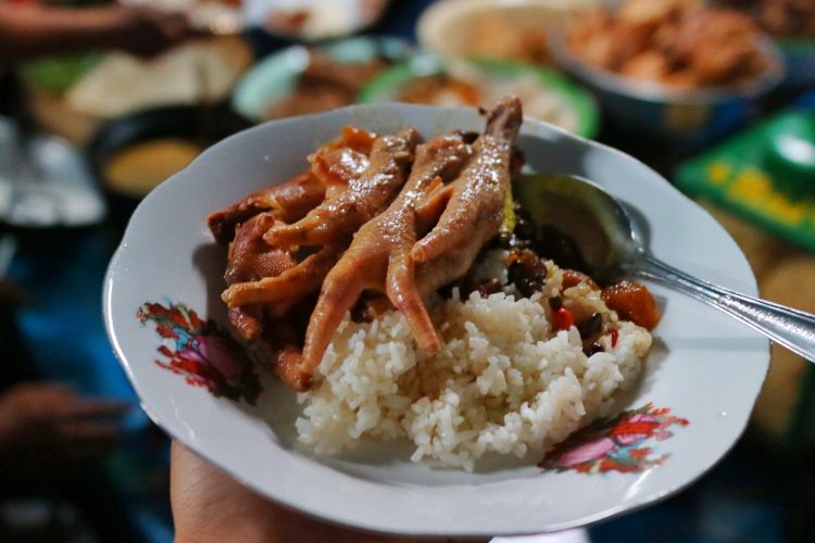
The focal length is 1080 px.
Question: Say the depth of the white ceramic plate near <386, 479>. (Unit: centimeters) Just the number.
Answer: 36

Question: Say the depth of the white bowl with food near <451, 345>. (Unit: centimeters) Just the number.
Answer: 39

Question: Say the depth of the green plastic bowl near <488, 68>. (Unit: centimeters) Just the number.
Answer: 83

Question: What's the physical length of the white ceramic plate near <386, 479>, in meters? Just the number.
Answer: 0.22

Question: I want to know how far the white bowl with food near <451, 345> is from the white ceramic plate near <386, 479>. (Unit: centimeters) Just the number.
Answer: 5

